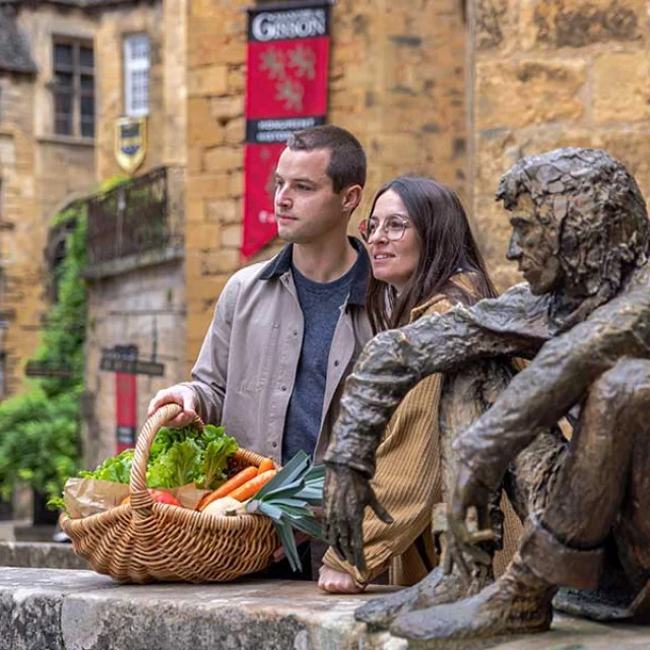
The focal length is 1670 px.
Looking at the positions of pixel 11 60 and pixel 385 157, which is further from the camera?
pixel 11 60

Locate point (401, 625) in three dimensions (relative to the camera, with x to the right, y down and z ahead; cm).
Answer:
(15, 59, 330)

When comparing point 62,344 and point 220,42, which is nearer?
point 220,42

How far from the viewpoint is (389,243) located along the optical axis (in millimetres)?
4113

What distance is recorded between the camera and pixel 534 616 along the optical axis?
10.7ft

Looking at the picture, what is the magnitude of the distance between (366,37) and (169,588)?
10486 mm

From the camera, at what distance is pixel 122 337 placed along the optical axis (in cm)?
2116

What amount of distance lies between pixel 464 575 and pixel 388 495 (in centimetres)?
59

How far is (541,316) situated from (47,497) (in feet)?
69.3

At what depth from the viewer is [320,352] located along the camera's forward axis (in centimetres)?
452

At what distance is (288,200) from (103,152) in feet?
97.6

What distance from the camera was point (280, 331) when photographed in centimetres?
455

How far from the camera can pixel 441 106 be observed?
14.4 metres

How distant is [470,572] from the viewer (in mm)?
3357

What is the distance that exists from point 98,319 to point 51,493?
9.34ft

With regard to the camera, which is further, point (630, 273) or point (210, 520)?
point (210, 520)

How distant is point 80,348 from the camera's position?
93.5ft

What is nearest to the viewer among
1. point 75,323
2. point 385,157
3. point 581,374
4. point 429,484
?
point 581,374

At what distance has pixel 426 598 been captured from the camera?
341 centimetres

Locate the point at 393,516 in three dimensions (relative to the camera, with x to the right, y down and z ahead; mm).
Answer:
(159, 445, 3887)

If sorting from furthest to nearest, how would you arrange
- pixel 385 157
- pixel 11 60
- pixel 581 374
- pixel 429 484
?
pixel 11 60 > pixel 385 157 > pixel 429 484 > pixel 581 374

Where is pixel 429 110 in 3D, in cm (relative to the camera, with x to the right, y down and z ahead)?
(90, -185, 1443)

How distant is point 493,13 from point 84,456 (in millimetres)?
18238
